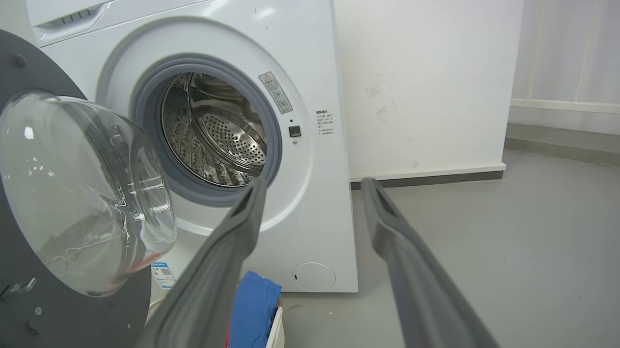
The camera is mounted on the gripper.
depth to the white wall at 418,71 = 0.92 m
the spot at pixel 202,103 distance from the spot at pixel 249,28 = 0.54 m
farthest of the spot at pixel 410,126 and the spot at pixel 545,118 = the spot at pixel 545,118
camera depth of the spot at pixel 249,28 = 0.40 m
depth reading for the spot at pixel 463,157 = 1.04 m
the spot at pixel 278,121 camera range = 0.48 m
